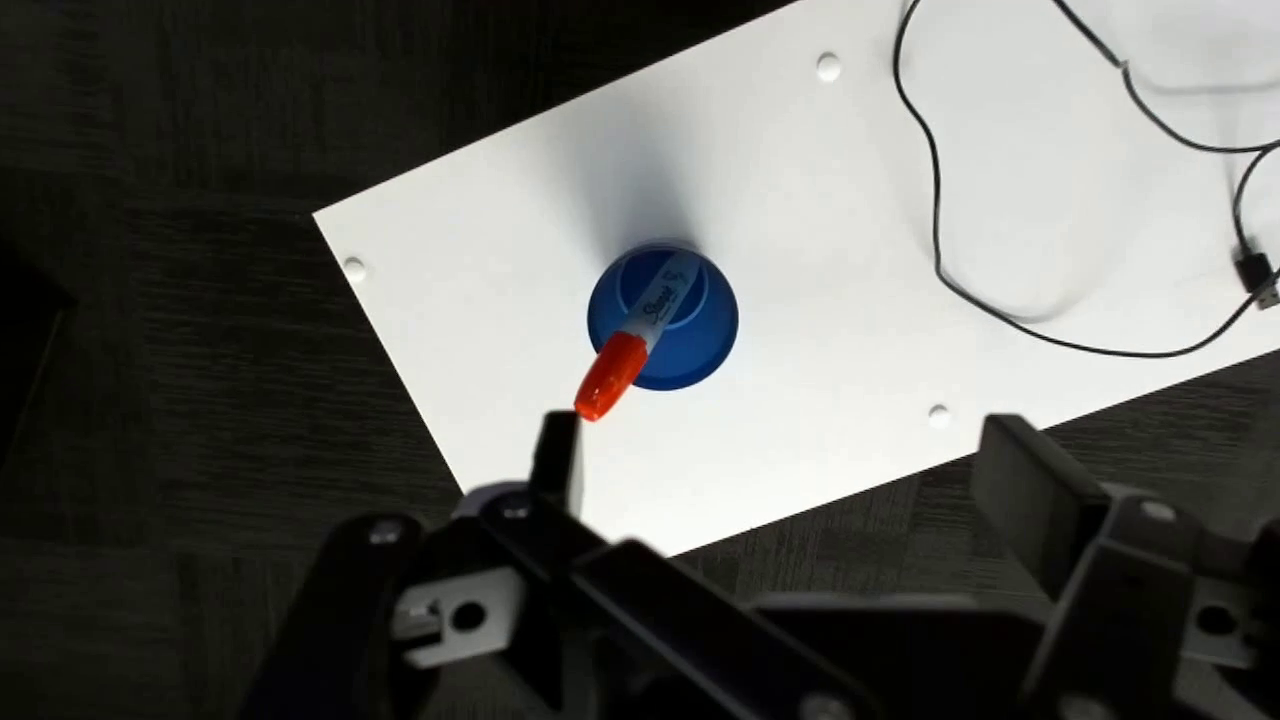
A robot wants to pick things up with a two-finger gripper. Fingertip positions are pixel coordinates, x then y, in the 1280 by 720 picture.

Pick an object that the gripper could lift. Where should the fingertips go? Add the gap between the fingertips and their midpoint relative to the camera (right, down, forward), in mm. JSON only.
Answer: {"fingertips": [[575, 316], [750, 311]], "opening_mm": 90, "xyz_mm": [10, -25, 378]}

